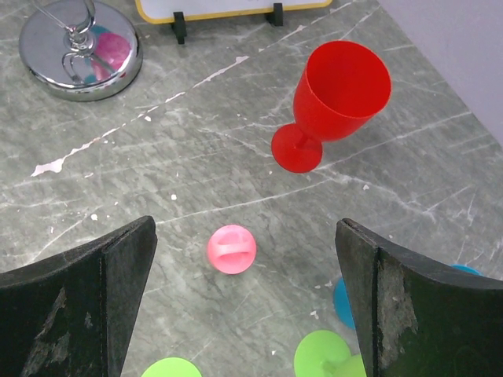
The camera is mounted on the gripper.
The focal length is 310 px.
The white-faced framed board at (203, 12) lies ahead of the gripper tips, along the gripper axis, by 37.9 cm.
To bring the tool in line with the white-faced framed board, nudge it left.
The gripper's remaining advance to be level with the small pink knob at (231, 245) is 4.3 cm.
To line up with the small pink knob at (231, 245), the gripper must shift left.
